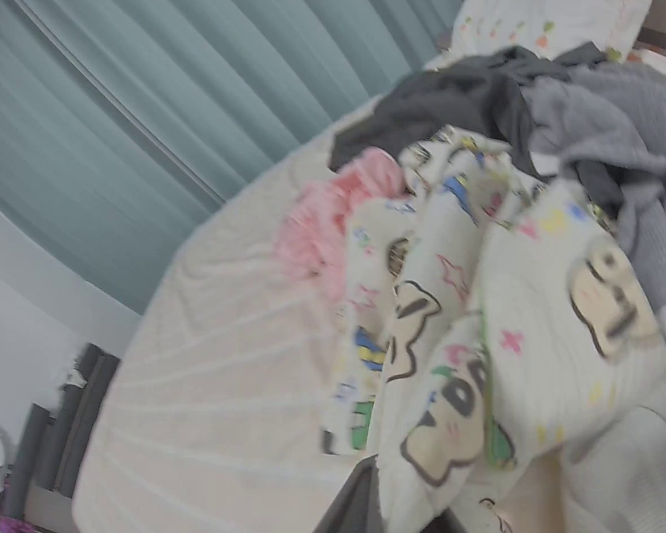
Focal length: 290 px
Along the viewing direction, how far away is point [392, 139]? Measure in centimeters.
Looks like 36.2 cm.
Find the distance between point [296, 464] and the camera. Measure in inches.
About 9.9 in.
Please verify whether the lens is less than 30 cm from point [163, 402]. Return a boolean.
false
